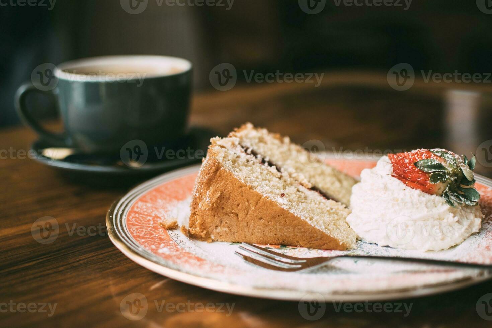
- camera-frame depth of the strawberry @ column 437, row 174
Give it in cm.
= 36.9
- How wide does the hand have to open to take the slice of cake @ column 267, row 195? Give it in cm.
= 6.0
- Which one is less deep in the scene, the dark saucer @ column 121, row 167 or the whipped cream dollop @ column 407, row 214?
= whipped cream dollop
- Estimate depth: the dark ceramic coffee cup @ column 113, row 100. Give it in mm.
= 482
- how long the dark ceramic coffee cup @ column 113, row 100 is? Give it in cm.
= 12.4
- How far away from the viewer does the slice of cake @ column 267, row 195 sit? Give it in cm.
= 38.0
